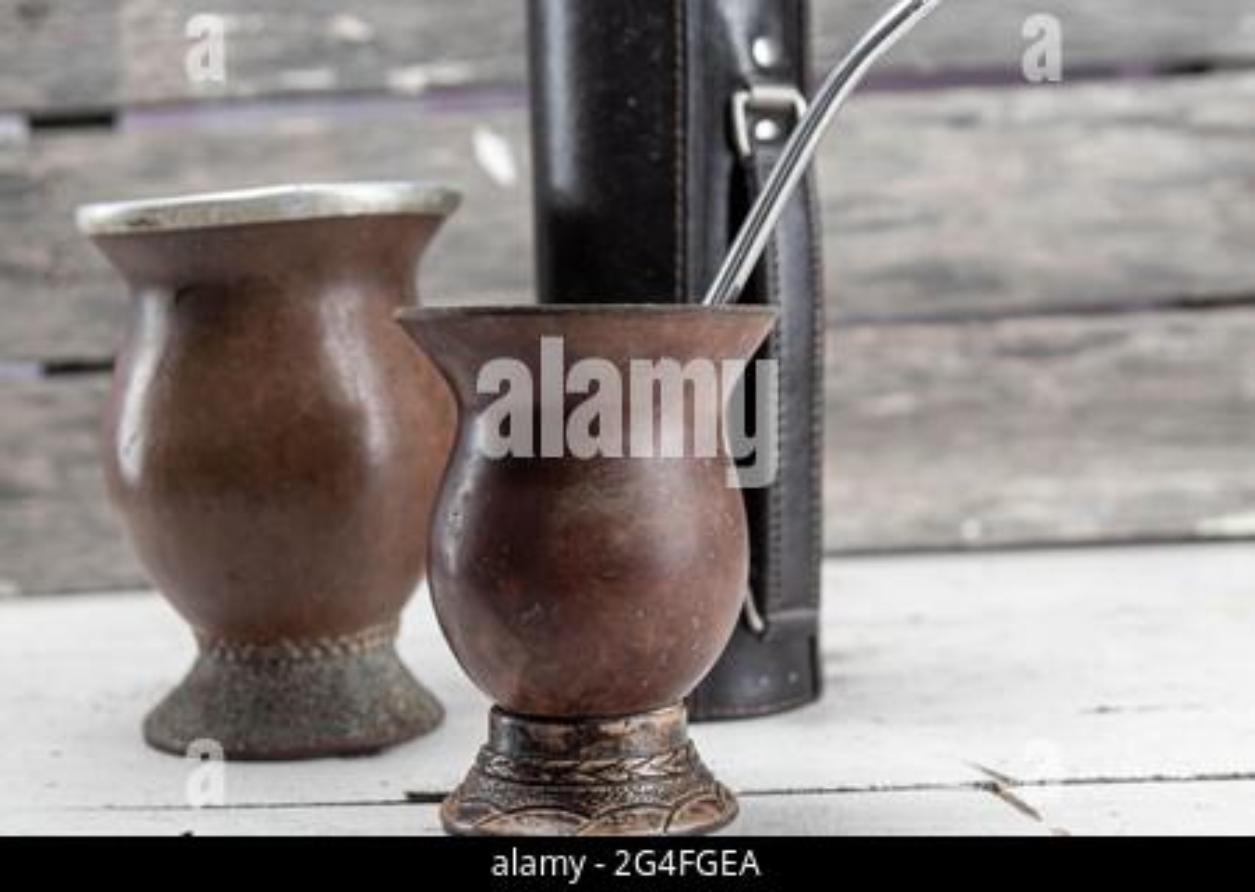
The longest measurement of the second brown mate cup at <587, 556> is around 0.108 m.
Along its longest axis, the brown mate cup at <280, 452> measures 0.132 m.
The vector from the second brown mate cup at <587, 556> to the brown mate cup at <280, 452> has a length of 0.103 m.
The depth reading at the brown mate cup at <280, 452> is 0.673 m.
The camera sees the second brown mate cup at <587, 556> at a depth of 0.602 m.
